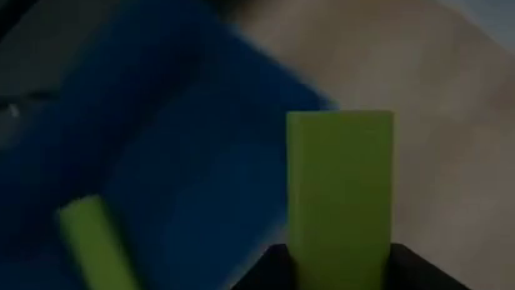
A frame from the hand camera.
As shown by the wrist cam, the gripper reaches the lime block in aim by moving up.
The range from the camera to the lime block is nine centimetres.
